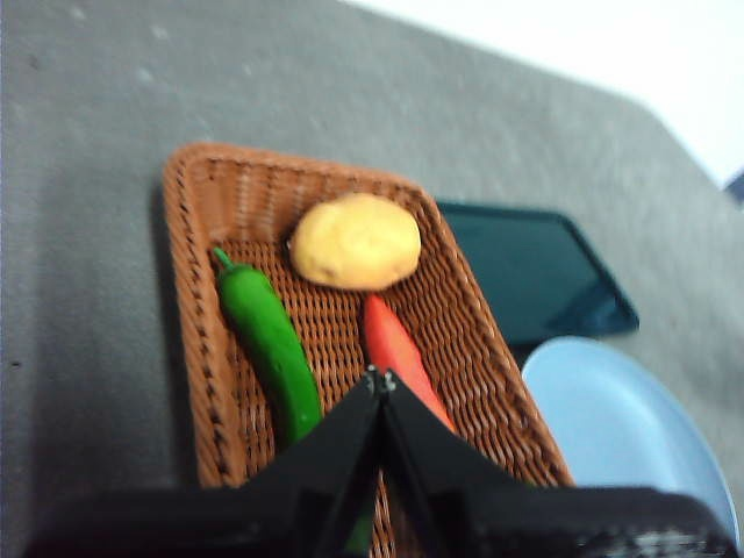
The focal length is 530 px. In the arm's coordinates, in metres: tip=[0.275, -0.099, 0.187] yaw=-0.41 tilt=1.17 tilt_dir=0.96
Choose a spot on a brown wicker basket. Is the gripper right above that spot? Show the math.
Brown wicker basket: pixel (192, 302)
Spot straight below the gripper: below the image
Offset right in the image ≈ -0.049 m
Offset up in the image ≈ 0.096 m
Image right, in the arm's axes = (cos(yaw), sin(yaw)) = (cos(-0.41), sin(-0.41)) = (0.917, -0.399)
Image up, in the arm's axes = (-sin(yaw), cos(yaw)) = (0.399, 0.917)
Move = offset right × image right + offset up × image up = -0.049 × (0.917, -0.399) + 0.096 × (0.399, 0.917) = (-0.007, 0.108) m
Target = tip + move = (0.275, -0.099) + (-0.007, 0.108) = (0.268, 0.009) m
Distance to move = √((-0.007)² + 0.108²) = 0.108 m
Lined up (within 0.02 m)? 0.108 ≥ 0.02, so no
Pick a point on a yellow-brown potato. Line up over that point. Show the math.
Yellow-brown potato: pixel (355, 241)
Spot straight below the gripper: below the image
Offset right in the image ≈ 0.030 m
Offset up in the image ≈ 0.173 m
Image right, in the arm's axes = (cos(yaw), sin(yaw)) = (cos(-0.41), sin(-0.41)) = (0.917, -0.399)
Image up, in the arm's axes = (-sin(yaw), cos(yaw)) = (0.399, 0.917)
Move = offset right × image right + offset up × image up = 0.030 × (0.917, -0.399) + 0.173 × (0.399, 0.917) = (0.097, 0.147) m
Target = tip + move = (0.275, -0.099) + (0.097, 0.147) = (0.372, 0.048) m
Distance to move = √(0.097² + 0.147²) = 0.176 m
Already lined up (within 0.02 m)? 0.176 ≥ 0.02, so no
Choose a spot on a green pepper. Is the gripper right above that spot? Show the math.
Green pepper: pixel (269, 338)
Spot straight below the gripper: below the image
Offset right in the image ≈ -0.006 m
Offset up in the image ≈ 0.104 m
Image right, in the arm's axes = (cos(yaw), sin(yaw)) = (cos(-0.41), sin(-0.41)) = (0.917, -0.399)
Image up, in the arm's axes = (-sin(yaw), cos(yaw)) = (0.399, 0.917)
Move = offset right × image right + offset up × image up = -0.006 × (0.917, -0.399) + 0.104 × (0.399, 0.917) = (0.036, 0.098) m
Target = tip + move = (0.275, -0.099) + (0.036, 0.098) = (0.311, -0.001) m
Distance to move = √(0.036² + 0.098²) = 0.104 m
Lined up (within 0.02 m)? 0.104 ≥ 0.02, so no
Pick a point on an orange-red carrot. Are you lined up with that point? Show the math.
Orange-red carrot: pixel (398, 352)
Spot straight below the gripper: below the image
Offset right in the image ≈ 0.075 m
Offset up in the image ≈ 0.122 m
Image right, in the arm's axes = (cos(yaw), sin(yaw)) = (cos(-0.41), sin(-0.41)) = (0.917, -0.399)
Image up, in the arm's axes = (-sin(yaw), cos(yaw)) = (0.399, 0.917)
Move = offset right × image right + offset up × image up = 0.075 × (0.917, -0.399) + 0.122 × (0.399, 0.917) = (0.117, 0.082) m
Target = tip + move = (0.275, -0.099) + (0.117, 0.082) = (0.392, -0.017) m
Distance to move = √(0.117² + 0.082²) = 0.143 m
Lined up (within 0.02 m)? 0.143 ≥ 0.02, so no
